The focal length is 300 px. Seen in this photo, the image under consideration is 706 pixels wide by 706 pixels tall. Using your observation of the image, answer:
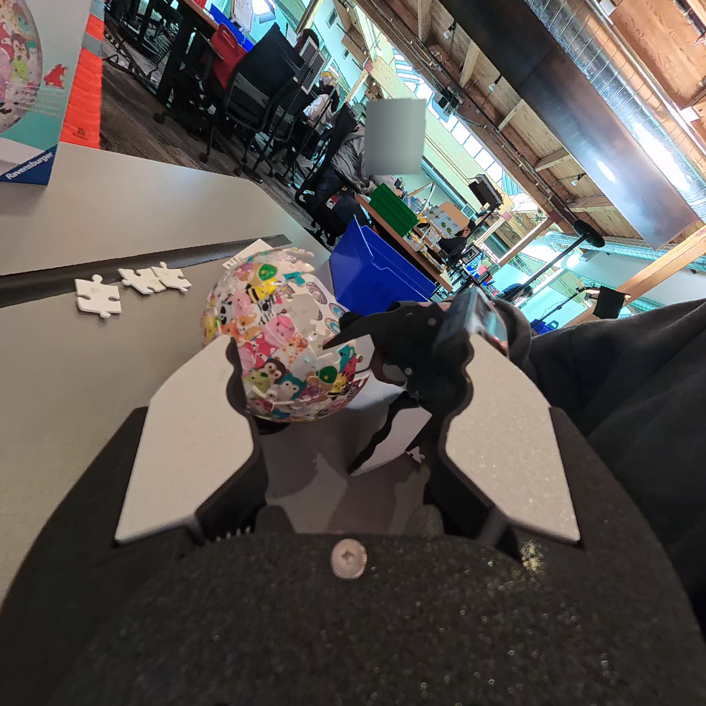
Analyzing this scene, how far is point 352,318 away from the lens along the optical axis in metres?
0.26

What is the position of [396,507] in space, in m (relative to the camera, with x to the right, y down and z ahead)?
(0.042, 0.147, 0.282)

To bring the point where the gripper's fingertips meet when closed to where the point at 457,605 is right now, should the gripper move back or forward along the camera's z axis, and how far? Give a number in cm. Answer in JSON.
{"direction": "back", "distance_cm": 9.9}

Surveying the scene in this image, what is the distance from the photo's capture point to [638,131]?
276.4 cm

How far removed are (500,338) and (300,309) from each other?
113mm

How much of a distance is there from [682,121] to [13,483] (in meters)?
4.48

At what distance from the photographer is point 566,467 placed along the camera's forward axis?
2.68 inches

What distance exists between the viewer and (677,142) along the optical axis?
2.68 metres

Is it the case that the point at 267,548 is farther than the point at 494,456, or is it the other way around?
the point at 494,456

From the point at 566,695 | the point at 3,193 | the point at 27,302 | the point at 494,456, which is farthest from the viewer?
the point at 3,193

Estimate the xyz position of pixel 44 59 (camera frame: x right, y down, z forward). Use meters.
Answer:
(-0.206, -0.196, 0.198)

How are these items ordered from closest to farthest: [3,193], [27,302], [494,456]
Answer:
[494,456]
[27,302]
[3,193]

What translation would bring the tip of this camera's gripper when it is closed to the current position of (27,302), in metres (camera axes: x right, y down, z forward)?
(-0.200, -0.021, 0.040)

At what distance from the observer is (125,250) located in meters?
0.27

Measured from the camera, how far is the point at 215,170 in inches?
96.65

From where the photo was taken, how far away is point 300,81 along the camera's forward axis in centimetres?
261.3

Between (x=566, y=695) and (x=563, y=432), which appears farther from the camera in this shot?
(x=563, y=432)

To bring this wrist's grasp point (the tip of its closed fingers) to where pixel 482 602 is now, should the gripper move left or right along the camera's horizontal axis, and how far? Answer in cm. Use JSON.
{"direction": "right", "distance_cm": 2.1}

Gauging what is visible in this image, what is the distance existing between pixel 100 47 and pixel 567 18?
3508 millimetres

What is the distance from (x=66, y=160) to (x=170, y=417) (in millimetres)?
378

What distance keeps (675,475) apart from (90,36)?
6.703 ft

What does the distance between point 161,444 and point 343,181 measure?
222.1 cm

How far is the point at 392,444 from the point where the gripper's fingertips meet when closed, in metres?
0.14

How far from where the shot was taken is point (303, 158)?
4339 millimetres

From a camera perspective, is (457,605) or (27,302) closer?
(457,605)

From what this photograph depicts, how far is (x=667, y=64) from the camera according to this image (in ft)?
9.09

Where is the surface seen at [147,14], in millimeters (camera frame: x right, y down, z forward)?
(-2155, -3556, 3108)
